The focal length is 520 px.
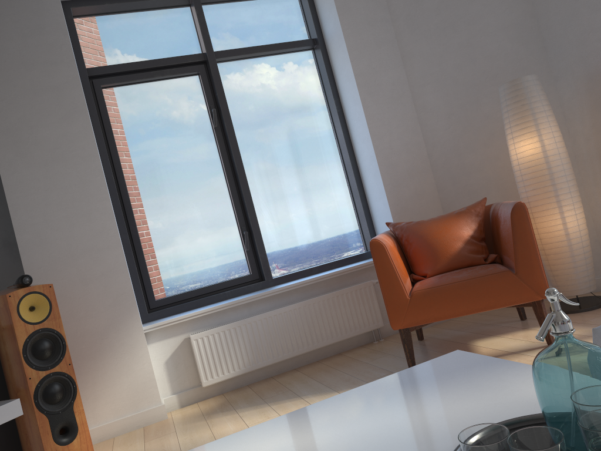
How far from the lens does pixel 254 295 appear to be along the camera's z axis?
3.67 meters

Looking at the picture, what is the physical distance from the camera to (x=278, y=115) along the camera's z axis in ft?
14.1

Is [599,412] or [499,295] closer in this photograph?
[599,412]

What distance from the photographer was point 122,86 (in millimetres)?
3946

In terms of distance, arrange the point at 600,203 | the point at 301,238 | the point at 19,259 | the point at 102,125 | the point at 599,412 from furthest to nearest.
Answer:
1. the point at 301,238
2. the point at 102,125
3. the point at 600,203
4. the point at 19,259
5. the point at 599,412

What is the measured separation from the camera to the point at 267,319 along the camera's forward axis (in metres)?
3.66

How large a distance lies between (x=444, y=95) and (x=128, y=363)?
9.85 feet

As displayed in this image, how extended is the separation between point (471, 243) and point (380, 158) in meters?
1.14

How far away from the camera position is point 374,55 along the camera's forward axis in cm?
410

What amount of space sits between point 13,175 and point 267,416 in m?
2.13

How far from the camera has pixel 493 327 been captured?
11.4 feet

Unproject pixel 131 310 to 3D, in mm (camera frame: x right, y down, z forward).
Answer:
(-1093, 547, 3359)

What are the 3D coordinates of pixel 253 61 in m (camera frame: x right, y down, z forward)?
(-0.38, -1.34, 4.28)

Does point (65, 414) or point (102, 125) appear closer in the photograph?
point (65, 414)

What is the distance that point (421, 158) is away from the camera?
4.12 meters

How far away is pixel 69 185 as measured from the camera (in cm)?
333

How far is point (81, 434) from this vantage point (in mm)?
2757

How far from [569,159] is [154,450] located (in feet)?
10.0

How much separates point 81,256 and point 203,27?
1992mm

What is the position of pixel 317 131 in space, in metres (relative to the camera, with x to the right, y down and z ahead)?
(0.15, -0.79, 4.39)

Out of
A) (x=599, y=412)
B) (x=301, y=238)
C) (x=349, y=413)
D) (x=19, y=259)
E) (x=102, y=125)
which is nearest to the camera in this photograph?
(x=599, y=412)

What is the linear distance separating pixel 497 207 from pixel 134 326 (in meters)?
2.43
